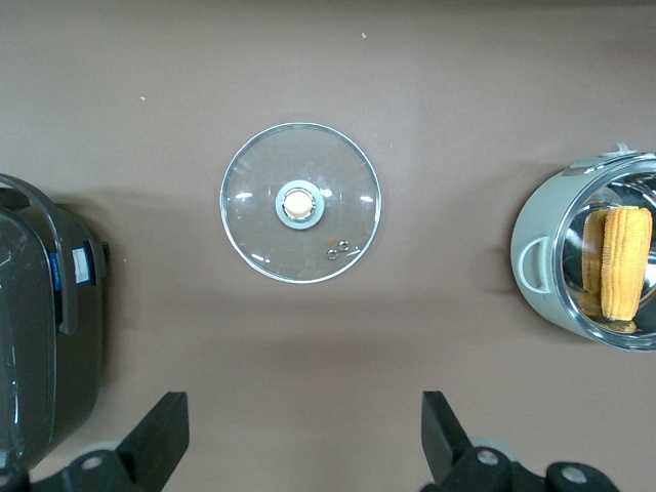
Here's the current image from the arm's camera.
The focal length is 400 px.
Measure the sideways offset of the big black cooker @ 42,317 from the jaws.
A: left 0.325 m
B: right 0.325 m
A

How far forward, along the gripper's axis, is the big black cooker @ 42,317 from the tips of the jaws?
A: 0.067 m
B: 0.140 m
C: 0.289 m
C

